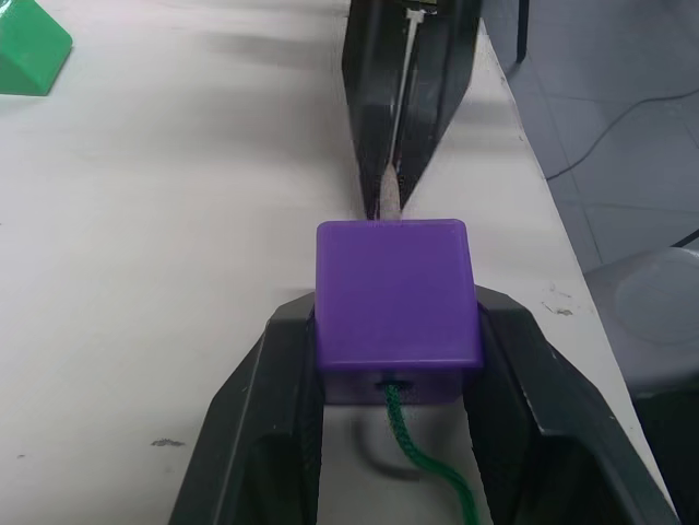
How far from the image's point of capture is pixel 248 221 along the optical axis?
11.6cm

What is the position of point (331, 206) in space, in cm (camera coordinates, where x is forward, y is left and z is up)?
(12.0, 0.5, 1.5)

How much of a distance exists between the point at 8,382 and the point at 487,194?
0.128 meters

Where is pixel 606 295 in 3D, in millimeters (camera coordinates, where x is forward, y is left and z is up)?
(274, -166, -23)

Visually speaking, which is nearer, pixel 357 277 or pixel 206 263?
pixel 357 277

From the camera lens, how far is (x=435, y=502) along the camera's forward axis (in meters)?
0.082

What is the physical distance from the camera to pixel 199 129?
0.438ft

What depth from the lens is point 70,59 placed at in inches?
5.77

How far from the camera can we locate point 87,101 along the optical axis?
137mm

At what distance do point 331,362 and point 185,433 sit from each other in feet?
0.129

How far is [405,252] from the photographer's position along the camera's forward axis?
8.1 cm

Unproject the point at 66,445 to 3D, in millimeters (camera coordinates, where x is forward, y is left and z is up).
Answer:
(85, 57, -37)

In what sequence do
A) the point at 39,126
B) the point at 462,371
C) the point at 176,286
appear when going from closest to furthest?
the point at 462,371 → the point at 176,286 → the point at 39,126

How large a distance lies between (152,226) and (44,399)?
4.7cm

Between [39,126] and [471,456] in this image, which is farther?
[39,126]

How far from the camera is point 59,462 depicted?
0.275ft

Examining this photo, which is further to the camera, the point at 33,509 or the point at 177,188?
the point at 177,188

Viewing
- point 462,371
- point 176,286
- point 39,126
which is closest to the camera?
point 462,371

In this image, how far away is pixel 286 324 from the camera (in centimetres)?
7.5

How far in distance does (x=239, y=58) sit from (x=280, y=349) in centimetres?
12.5

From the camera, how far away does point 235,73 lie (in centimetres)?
15.0

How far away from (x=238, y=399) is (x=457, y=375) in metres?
0.037

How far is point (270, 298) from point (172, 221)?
3.6 centimetres
